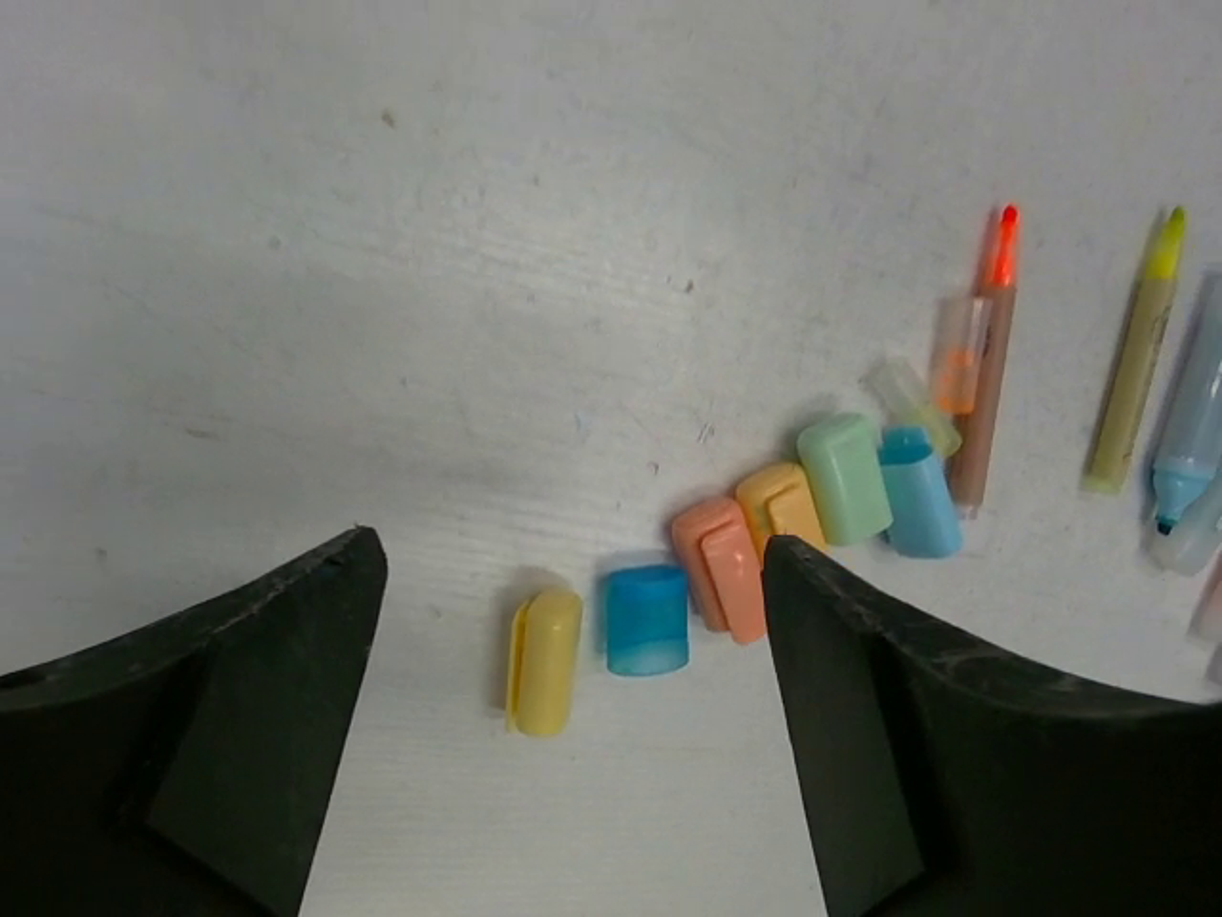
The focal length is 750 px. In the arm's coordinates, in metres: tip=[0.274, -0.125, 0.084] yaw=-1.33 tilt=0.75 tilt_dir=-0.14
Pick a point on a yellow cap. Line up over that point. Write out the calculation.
Yellow cap: pixel (548, 619)
Spot straight below the gripper: (495, 472)
Error right in the image ≈ 0.011 m
Error up in the image ≈ -0.040 m
Image right, in the arm's axes = (cos(yaw), sin(yaw)) = (cos(-1.33), sin(-1.33)) = (0.238, -0.971)
Image up, in the arm's axes = (-sin(yaw), cos(yaw)) = (0.971, 0.238)
Move = error right · image right + error up · image up = 0.011 · (0.238, -0.971) + (-0.040) · (0.971, 0.238) = (-0.036, -0.020) m
Target = tip + move = (0.274, -0.125) + (-0.036, -0.020) = (0.238, -0.145) m
Distance to move = √((-0.036)² + (-0.020)²) = 0.041 m
Lined up to begin with (within 0.02 m)? 0.041 ≥ 0.02, so no
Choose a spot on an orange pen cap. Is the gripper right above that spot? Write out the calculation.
Orange pen cap: pixel (711, 535)
Spot straight below the gripper: (495, 472)
Error right in the image ≈ 0.062 m
Error up in the image ≈ -0.020 m
Image right, in the arm's axes = (cos(yaw), sin(yaw)) = (cos(-1.33), sin(-1.33)) = (0.238, -0.971)
Image up, in the arm's axes = (-sin(yaw), cos(yaw)) = (0.971, 0.238)
Move = error right · image right + error up · image up = 0.062 · (0.238, -0.971) + (-0.020) · (0.971, 0.238) = (-0.005, -0.065) m
Target = tip + move = (0.274, -0.125) + (-0.005, -0.065) = (0.269, -0.190) m
Distance to move = √((-0.005)² + (-0.065)²) = 0.065 m
Lined up (within 0.02 m)? 0.065 ≥ 0.02, so no
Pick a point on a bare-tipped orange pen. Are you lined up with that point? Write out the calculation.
Bare-tipped orange pen: pixel (999, 287)
Spot straight below the gripper: (495, 472)
Error right in the image ≈ 0.168 m
Error up in the image ≈ 0.055 m
Image right, in the arm's axes = (cos(yaw), sin(yaw)) = (cos(-1.33), sin(-1.33)) = (0.238, -0.971)
Image up, in the arm's axes = (-sin(yaw), cos(yaw)) = (0.971, 0.238)
Move = error right · image right + error up · image up = 0.168 · (0.238, -0.971) + 0.055 · (0.971, 0.238) = (0.093, -0.150) m
Target = tip + move = (0.274, -0.125) + (0.093, -0.150) = (0.367, -0.275) m
Distance to move = √(0.093² + (-0.150)²) = 0.176 m
Lined up (within 0.02 m)? 0.176 ≥ 0.02, so no
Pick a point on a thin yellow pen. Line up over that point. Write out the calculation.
Thin yellow pen: pixel (1156, 295)
Spot straight below the gripper: (495, 472)
Error right in the image ≈ 0.238 m
Error up in the image ≈ 0.053 m
Image right, in the arm's axes = (cos(yaw), sin(yaw)) = (cos(-1.33), sin(-1.33)) = (0.238, -0.971)
Image up, in the arm's axes = (-sin(yaw), cos(yaw)) = (0.971, 0.238)
Move = error right · image right + error up · image up = 0.238 · (0.238, -0.971) + 0.053 · (0.971, 0.238) = (0.108, -0.218) m
Target = tip + move = (0.274, -0.125) + (0.108, -0.218) = (0.382, -0.343) m
Distance to move = √(0.108² + (-0.218)²) = 0.243 m
Lined up to begin with (within 0.02 m)? 0.243 ≥ 0.02, so no
